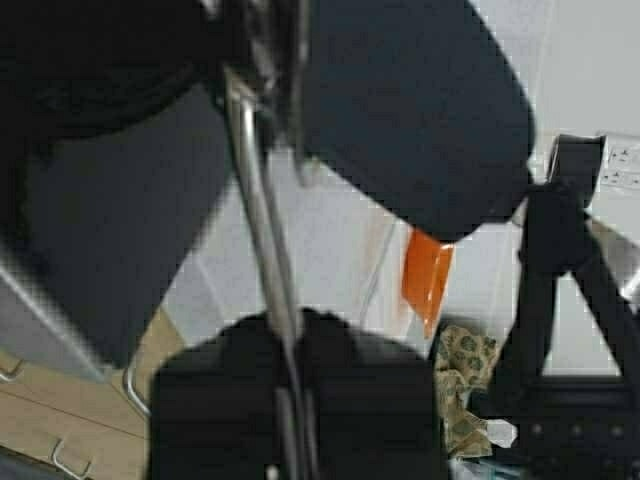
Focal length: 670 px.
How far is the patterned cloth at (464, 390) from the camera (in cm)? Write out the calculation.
Actual size ~ 24.9 cm
Edge pixels: (460, 457), (468, 331)
Size in the image = sqrt((468 - 460)**2 + (457 - 331)**2) = 126 px
Distance from the camera = focal length * actual size / size in the image = 670 * 24.9 / 126 = 132.4 cm
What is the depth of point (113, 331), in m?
0.232
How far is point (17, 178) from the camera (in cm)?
17.8
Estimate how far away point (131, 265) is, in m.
0.234
